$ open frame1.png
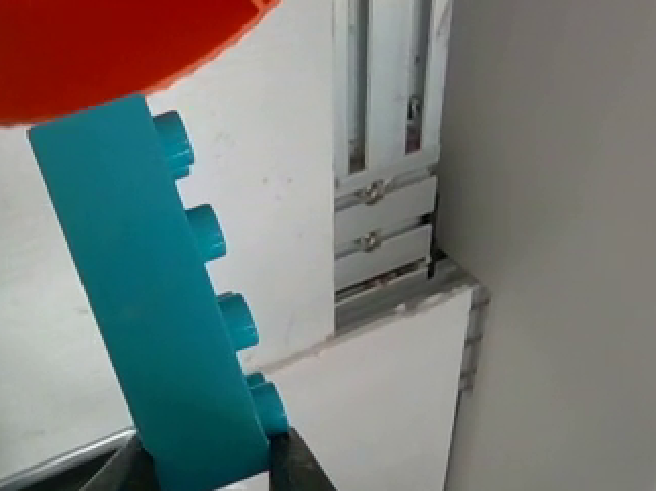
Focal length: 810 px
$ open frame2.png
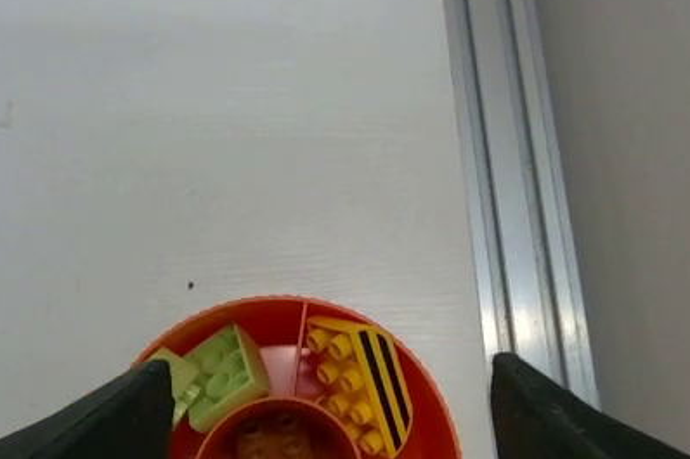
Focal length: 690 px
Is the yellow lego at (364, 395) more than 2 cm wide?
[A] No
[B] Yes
B
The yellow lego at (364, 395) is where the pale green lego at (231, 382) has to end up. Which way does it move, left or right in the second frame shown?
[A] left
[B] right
B
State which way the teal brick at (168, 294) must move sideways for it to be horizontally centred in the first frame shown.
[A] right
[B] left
A
